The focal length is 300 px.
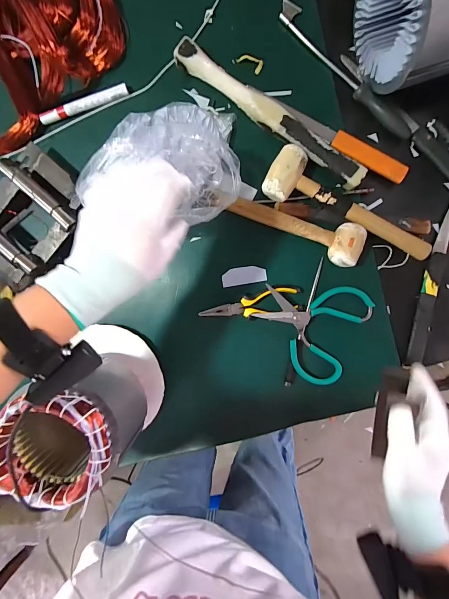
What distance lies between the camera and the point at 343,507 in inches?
50.89

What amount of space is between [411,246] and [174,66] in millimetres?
444

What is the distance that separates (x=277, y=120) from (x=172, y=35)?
0.213 m

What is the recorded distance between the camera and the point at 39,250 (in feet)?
1.622

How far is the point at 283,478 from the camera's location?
649 mm

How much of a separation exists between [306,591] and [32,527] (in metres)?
0.892

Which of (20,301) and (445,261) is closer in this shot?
(20,301)

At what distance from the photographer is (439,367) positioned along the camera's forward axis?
49.0 centimetres

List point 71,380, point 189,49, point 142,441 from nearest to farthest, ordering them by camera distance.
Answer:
point 71,380, point 189,49, point 142,441

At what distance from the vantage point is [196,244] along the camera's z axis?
49.0cm

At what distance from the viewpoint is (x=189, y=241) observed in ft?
1.599

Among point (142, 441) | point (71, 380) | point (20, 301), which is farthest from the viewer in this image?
point (142, 441)

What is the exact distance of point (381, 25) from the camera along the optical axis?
1.282 ft

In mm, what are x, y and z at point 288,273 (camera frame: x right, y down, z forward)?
(101, -42, 482)

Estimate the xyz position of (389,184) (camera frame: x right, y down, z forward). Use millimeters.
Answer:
(260, -181, 479)

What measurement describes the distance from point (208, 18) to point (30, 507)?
70.3 centimetres

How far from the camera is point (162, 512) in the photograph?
0.520 m

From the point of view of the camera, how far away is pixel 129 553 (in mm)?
352

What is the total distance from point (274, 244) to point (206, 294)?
0.136 meters

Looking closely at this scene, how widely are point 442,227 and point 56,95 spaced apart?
623 mm

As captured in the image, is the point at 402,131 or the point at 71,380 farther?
the point at 402,131

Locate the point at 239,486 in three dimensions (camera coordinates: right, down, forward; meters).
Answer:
(0.031, 0.391, 0.639)

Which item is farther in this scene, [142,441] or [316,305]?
[142,441]
